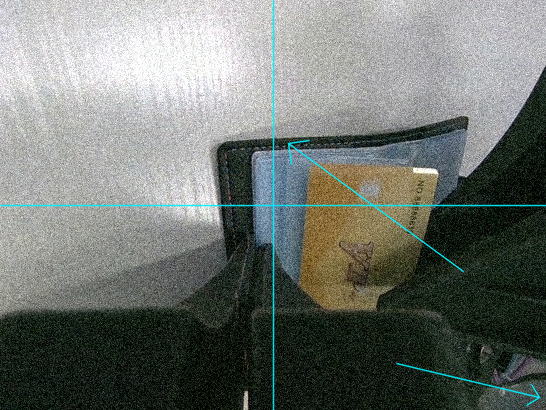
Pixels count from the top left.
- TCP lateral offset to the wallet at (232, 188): left: 0.01 meters
